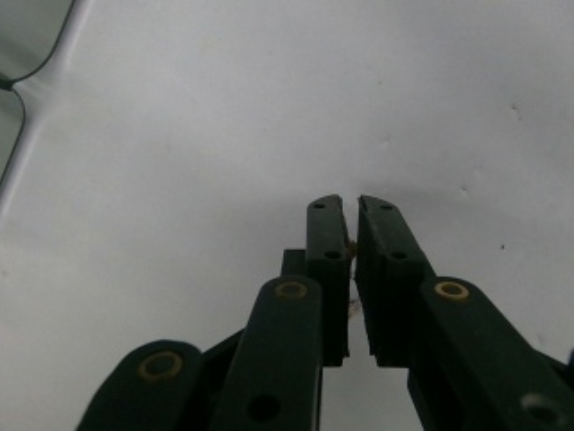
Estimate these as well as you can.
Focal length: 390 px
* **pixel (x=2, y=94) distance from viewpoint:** 129 mm
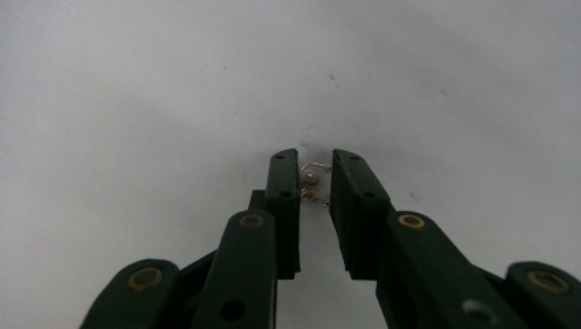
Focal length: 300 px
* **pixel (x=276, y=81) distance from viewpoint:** 107 mm
